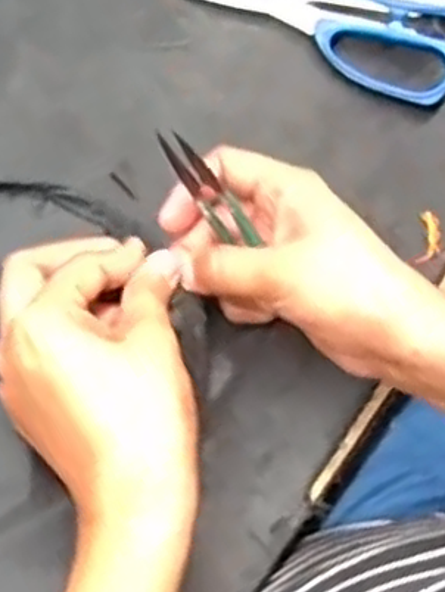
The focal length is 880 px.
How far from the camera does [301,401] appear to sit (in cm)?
42.5

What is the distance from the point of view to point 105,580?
0.995ft

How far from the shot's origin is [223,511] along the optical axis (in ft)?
1.338

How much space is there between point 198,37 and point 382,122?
108mm

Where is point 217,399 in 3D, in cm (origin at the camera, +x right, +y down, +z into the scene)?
(-0.3, 4.6, 41.8)

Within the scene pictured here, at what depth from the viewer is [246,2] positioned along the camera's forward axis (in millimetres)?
467

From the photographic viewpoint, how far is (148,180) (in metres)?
0.444

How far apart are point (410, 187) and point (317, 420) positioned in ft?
0.413

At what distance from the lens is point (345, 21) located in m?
0.457

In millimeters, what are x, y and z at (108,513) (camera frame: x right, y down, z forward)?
(-40, 73, 312)

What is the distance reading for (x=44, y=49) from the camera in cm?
45.6

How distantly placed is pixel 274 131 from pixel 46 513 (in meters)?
0.218

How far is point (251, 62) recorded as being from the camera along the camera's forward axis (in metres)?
0.465

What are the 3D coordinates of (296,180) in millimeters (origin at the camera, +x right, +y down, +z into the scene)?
(32, -50, 379)

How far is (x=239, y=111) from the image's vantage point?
0.457 meters

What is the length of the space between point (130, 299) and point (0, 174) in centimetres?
12.1
